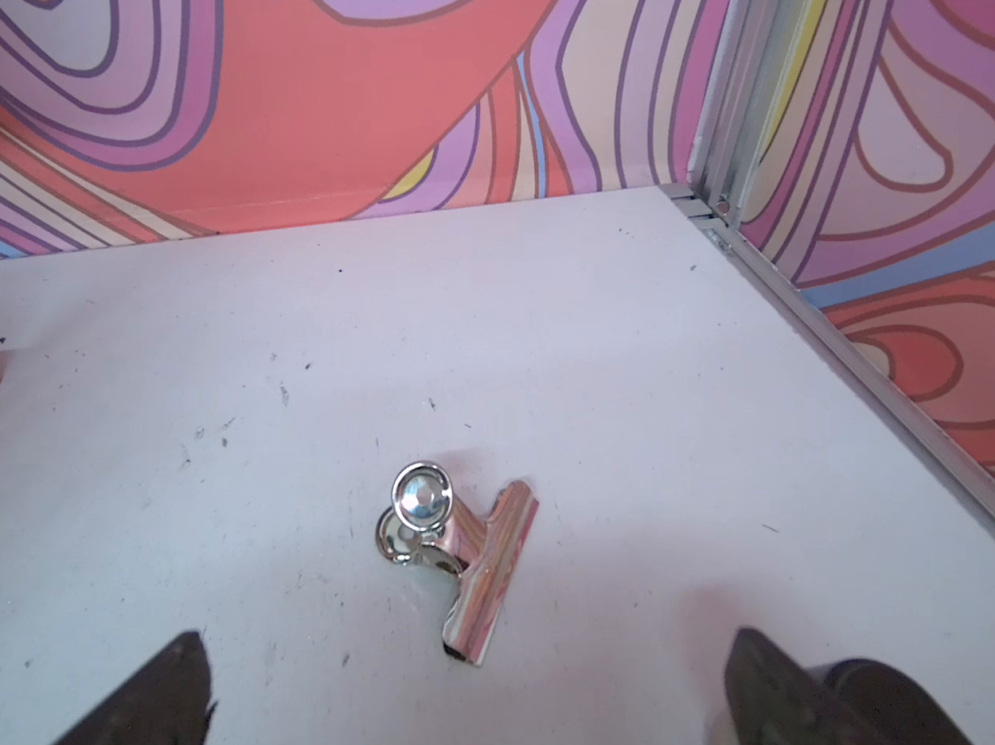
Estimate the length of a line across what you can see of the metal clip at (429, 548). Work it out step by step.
Physical span ≈ 5.4 cm
Edges: (377, 529), (510, 577)
Span in the image = √((510 - 377)² + (577 - 529)²) = 141 px
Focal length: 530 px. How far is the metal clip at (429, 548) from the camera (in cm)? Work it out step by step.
Depth = focal length · physical span / span in the image = 530 · 5.4 / 141 = 20.3 cm
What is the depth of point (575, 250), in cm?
35.5
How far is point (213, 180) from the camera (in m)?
0.397
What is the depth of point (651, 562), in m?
0.207
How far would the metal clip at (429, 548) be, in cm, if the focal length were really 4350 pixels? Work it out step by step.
Depth = focal length · physical span / span in the image = 4350 · 5.4 / 141 = 166.6 cm
